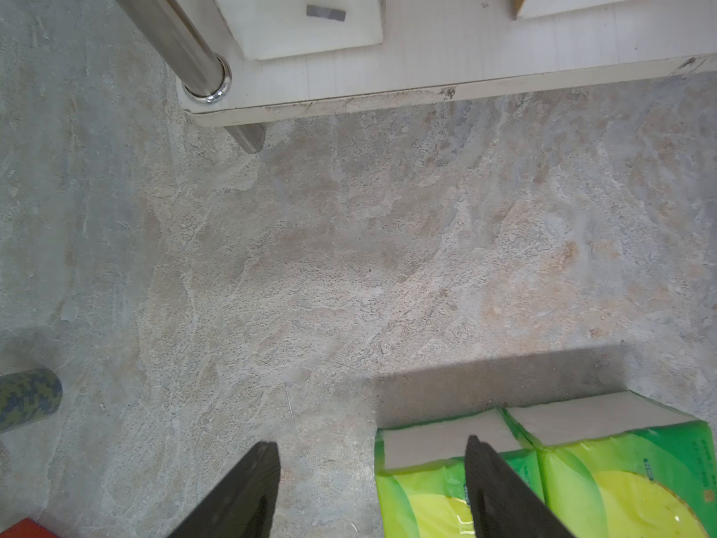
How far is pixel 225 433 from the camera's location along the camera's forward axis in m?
0.239

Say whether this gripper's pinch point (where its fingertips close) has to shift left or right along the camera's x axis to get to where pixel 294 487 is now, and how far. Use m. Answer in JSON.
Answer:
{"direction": "left", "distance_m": 0.054}

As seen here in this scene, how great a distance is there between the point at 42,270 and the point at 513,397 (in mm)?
393

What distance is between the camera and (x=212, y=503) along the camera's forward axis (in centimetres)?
6.7

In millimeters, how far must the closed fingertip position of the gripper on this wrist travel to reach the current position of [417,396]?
146

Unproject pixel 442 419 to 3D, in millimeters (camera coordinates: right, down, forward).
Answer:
(64, 108, 221)

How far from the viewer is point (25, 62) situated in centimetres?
27.9

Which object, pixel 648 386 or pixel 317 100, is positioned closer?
pixel 317 100

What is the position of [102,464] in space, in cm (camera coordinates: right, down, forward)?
(-20.5, 14.8, 24.7)

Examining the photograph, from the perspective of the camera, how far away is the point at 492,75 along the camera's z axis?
0.175 meters

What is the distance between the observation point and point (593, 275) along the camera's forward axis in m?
0.221

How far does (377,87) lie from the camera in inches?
7.13

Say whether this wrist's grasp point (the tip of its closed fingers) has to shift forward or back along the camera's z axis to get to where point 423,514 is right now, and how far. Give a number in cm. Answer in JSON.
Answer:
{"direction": "forward", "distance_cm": 6.8}

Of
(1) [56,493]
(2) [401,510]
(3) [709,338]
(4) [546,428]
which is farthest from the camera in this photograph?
(1) [56,493]

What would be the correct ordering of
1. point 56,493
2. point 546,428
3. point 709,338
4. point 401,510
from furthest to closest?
point 56,493 → point 709,338 → point 546,428 → point 401,510

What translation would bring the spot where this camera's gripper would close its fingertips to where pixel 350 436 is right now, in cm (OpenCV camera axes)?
(-1.1, 6.8, 13.6)

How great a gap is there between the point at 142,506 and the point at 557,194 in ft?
1.310

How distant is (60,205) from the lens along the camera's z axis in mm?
266

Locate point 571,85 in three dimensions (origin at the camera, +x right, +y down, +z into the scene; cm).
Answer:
(13.0, -10.4, 18.0)

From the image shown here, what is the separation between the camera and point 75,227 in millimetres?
263

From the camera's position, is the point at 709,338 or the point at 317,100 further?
the point at 709,338

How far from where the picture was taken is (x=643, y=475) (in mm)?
155

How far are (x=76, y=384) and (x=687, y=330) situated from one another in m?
0.480

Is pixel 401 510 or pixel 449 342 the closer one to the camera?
pixel 401 510

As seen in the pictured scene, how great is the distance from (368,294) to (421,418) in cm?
9.8

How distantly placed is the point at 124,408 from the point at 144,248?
0.399ft

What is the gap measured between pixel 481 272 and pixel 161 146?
276mm
